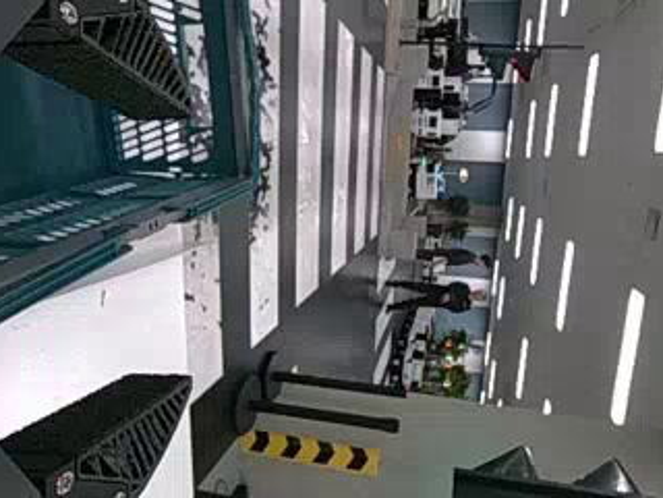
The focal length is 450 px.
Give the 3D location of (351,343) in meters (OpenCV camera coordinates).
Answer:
(0.240, 1.118, 5.330)

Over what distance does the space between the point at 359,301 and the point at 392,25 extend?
3.672 metres

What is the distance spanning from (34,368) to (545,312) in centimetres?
769.8

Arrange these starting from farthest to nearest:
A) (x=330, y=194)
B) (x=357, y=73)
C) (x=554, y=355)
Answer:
(x=554, y=355) > (x=357, y=73) > (x=330, y=194)

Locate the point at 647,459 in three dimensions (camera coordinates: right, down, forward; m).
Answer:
(1.783, 1.191, 2.408)

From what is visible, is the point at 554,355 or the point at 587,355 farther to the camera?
the point at 554,355

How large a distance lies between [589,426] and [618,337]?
169.5cm

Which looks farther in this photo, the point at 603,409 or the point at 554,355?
the point at 554,355

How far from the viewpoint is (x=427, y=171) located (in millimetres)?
9139

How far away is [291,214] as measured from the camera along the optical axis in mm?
3097

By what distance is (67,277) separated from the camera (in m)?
0.235

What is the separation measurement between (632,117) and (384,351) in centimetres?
544.1

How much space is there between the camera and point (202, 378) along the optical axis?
215.0 centimetres

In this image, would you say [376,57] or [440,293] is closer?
[376,57]

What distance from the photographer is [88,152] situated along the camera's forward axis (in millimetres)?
438

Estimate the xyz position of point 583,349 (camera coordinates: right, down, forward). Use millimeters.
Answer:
(2939, 1177, 5047)

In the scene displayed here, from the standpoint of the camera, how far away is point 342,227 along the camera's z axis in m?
4.458

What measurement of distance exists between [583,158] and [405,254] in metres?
2.749

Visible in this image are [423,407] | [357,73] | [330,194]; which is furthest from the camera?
[357,73]

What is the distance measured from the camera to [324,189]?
374.0 centimetres

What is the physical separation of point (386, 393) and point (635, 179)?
3.133m

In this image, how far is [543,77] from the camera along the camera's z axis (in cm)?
887.4

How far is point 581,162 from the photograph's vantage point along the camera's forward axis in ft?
18.969
